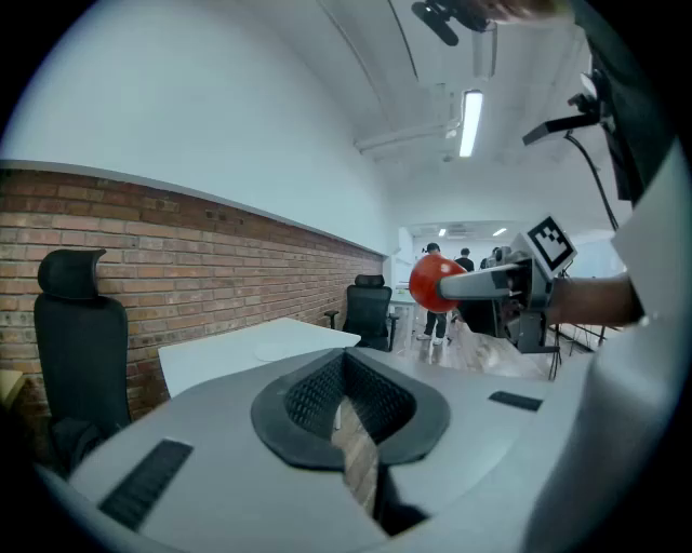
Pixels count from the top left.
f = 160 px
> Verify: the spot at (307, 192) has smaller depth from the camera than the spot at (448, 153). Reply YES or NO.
YES.
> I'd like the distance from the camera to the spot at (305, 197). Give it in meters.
About 1.068 meters.
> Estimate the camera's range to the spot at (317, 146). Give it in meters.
About 1.127 meters.
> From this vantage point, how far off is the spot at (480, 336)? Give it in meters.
About 2.228 meters.
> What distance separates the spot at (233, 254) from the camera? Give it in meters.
About 0.778 meters.
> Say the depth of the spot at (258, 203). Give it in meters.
About 0.759 meters.
